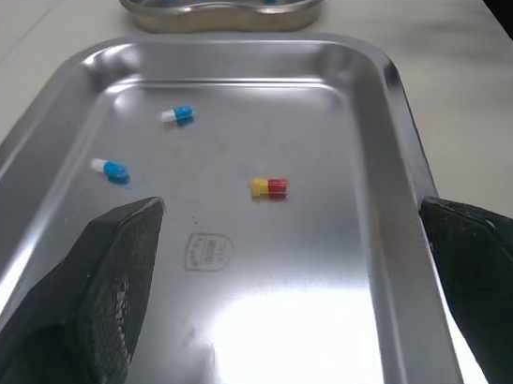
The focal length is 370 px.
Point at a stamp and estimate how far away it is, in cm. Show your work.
Location: (205, 250)
Endpoints: (186, 252), (232, 252)
Apparent size = 232 - 186 = 46 px
Physical size ≈ 2.1 cm
Distance from the camera = focal length * physical size / apparent size = 370 * 2.1 / 46 = 16.9 cm
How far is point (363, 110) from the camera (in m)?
0.219
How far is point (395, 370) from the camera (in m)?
0.128
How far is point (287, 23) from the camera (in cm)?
28.8
